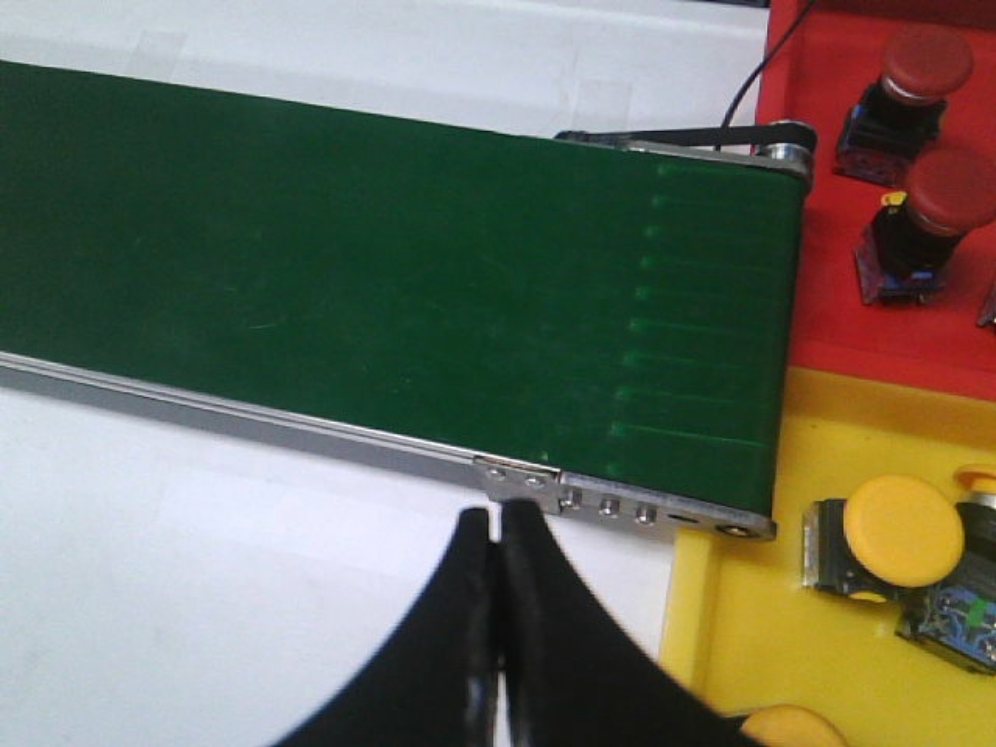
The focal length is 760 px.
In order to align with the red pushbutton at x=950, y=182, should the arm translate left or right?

right

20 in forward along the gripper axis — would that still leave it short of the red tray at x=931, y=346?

Nope.

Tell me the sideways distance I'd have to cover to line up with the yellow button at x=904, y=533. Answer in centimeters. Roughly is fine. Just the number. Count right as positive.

+14

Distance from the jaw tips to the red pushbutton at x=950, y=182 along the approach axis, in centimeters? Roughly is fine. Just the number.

21

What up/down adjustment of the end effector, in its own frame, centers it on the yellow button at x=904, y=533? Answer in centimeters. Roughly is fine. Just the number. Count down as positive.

+7

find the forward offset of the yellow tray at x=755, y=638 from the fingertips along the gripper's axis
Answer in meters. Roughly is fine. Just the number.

0.16

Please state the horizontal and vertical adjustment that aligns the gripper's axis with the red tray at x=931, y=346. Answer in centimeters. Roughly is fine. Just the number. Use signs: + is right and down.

[+20, +5]

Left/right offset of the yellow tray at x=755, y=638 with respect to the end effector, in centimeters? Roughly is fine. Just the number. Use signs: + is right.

+11

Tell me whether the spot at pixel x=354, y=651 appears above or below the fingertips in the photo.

Below.

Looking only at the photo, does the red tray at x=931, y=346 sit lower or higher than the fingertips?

Higher.

